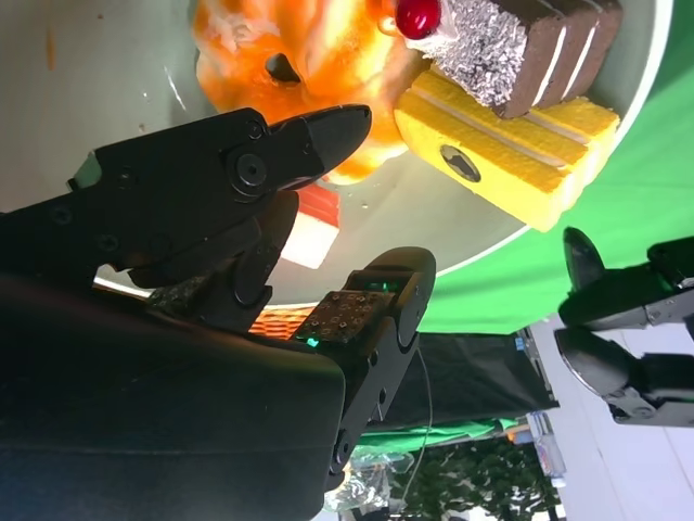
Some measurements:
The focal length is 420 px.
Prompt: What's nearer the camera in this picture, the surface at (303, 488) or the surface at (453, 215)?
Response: The surface at (303, 488)

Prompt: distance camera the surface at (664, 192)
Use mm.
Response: 375 millimetres

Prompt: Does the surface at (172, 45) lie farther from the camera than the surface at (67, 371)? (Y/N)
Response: Y

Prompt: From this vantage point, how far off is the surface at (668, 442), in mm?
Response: 1791 millimetres

